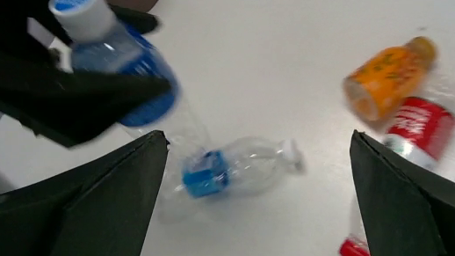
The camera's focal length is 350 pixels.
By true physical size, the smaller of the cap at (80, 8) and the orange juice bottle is the cap.
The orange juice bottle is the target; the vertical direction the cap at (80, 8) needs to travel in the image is down.
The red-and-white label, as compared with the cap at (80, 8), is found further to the right in the image.
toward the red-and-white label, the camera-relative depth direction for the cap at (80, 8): farther
